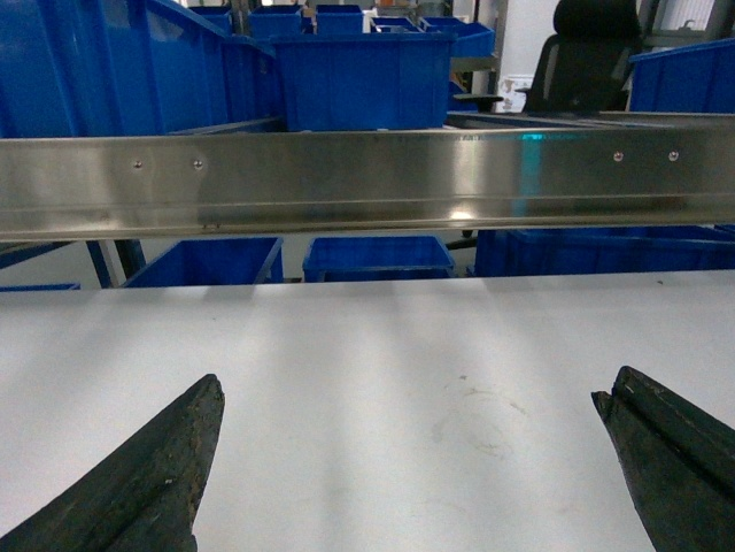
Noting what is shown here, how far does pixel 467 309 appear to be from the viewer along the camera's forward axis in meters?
0.503

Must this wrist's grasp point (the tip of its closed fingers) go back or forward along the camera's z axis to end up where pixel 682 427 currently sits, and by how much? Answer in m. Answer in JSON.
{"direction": "back", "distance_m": 0.021}

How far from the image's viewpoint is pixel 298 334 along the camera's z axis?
466 mm

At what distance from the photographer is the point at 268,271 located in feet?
4.027

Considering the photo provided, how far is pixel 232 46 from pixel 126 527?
0.910m

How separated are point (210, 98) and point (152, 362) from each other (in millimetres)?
490

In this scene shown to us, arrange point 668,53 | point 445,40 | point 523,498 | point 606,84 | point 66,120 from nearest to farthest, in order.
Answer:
point 523,498 < point 66,120 < point 445,40 < point 668,53 < point 606,84

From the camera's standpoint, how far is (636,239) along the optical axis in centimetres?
83.4

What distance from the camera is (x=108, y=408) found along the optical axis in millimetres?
381

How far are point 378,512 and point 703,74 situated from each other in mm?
1227

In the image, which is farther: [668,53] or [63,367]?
[668,53]

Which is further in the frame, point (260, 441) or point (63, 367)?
point (63, 367)

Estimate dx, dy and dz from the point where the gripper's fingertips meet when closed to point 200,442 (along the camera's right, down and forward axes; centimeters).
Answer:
(-4.2, 0.6, -1.3)

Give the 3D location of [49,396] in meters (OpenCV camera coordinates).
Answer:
(-0.280, 0.091, 0.394)

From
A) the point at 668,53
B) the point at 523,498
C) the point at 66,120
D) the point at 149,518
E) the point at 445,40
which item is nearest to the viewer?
the point at 149,518

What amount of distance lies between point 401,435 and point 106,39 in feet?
1.455

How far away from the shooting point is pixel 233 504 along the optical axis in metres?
0.303

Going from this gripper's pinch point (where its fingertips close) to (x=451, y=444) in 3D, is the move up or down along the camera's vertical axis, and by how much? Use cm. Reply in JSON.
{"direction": "down", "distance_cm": 9.3}

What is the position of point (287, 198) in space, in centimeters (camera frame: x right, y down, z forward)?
(-9.0, -9.0, 46.1)

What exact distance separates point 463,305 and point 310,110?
0.581 metres

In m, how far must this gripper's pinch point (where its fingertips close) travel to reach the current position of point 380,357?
0.337

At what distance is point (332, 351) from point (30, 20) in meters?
0.389

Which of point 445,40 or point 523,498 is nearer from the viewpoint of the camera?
point 523,498

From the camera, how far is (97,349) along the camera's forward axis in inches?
17.67

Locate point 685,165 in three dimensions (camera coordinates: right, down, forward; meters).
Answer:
(0.309, -0.125, 0.466)

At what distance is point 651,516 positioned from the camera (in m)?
0.082

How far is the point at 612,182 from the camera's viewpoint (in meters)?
0.470
